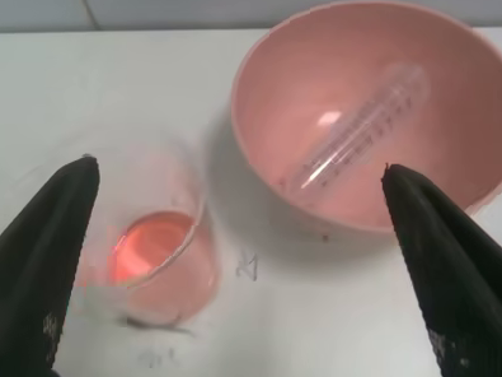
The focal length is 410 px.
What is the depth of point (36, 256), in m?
0.087
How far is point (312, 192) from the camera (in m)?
0.258
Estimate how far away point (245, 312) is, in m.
0.249
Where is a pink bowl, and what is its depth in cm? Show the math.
Position in the image: (463, 64)
Endpoints: (381, 1), (381, 231)
Size in pixels = 231 − 1 = 230 px
True size ≈ 13.9 cm
Distance = focal length × true size ÷ size in pixels = 410 × 13.9 ÷ 230 = 24.8 cm
